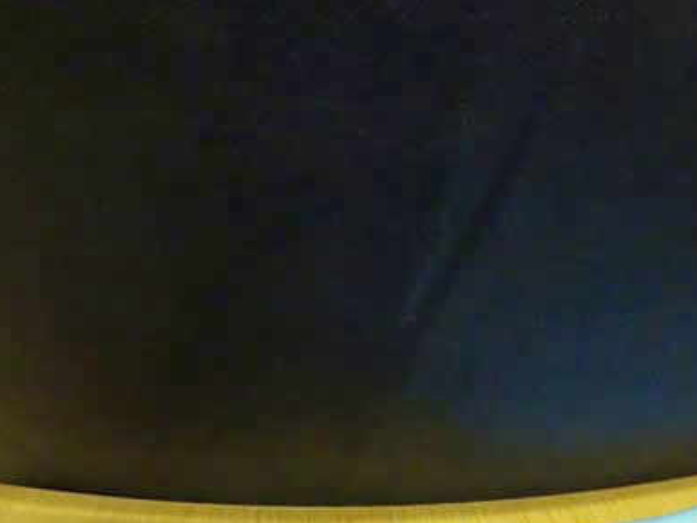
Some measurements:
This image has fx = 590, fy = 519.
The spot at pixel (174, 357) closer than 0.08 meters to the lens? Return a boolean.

false

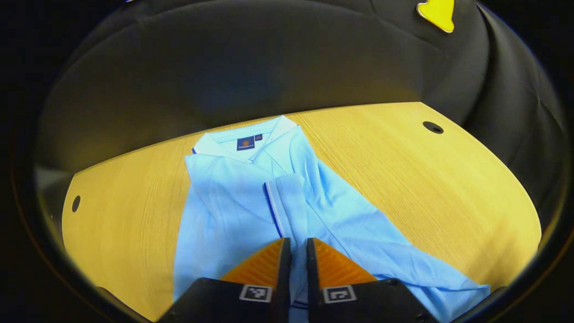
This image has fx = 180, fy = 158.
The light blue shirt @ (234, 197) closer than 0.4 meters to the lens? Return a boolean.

true

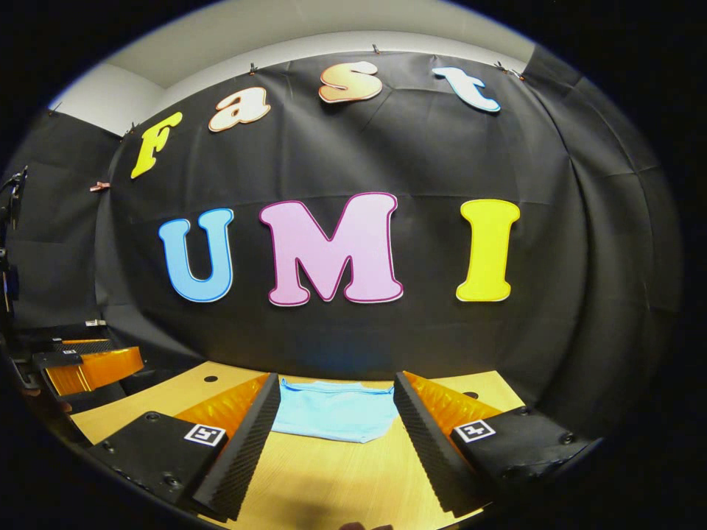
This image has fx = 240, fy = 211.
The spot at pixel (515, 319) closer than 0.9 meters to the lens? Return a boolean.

true

